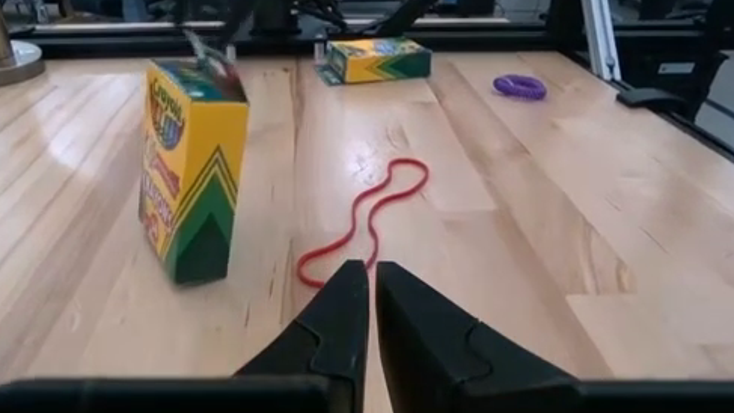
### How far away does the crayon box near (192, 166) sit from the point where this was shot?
About 0.211 meters

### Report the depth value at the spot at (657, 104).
About 0.480 meters

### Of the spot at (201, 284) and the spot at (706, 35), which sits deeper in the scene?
The spot at (706, 35)

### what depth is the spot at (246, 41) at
About 0.579 meters

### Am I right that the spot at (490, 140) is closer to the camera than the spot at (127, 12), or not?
Yep

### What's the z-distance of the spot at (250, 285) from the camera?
About 0.252 meters

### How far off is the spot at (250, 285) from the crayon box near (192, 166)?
About 0.074 meters

